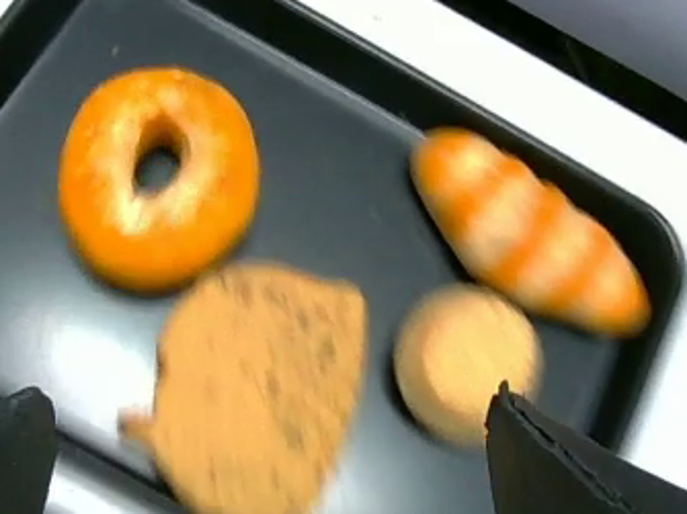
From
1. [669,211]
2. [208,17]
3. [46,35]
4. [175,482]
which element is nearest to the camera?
[175,482]

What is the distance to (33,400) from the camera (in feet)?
0.438

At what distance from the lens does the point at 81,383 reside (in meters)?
0.340

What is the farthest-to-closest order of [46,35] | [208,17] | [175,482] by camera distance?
[208,17] > [46,35] > [175,482]

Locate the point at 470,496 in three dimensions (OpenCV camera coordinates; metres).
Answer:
(0.058, 0.110, 0.363)

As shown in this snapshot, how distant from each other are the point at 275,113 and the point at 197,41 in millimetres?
53

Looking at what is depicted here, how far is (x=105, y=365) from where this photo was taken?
0.345m

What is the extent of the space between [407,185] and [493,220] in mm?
52

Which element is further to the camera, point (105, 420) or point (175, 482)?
point (105, 420)

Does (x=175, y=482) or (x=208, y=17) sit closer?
(x=175, y=482)

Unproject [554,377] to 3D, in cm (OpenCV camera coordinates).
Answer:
(10.2, 5.9, 39.1)

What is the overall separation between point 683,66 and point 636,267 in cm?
11.4

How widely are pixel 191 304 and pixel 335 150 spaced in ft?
0.375

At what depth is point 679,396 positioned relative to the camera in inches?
15.94

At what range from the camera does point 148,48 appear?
1.309 feet

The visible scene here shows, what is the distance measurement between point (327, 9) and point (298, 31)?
0.112 ft

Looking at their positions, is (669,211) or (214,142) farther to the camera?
(669,211)

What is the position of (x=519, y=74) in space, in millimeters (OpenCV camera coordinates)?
(94, -97, 444)

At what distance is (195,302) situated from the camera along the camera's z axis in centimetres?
34.0

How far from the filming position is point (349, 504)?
0.350 metres

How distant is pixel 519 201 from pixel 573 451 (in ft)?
0.901

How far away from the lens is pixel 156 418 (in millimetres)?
321

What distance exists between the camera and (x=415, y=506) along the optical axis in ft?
1.167
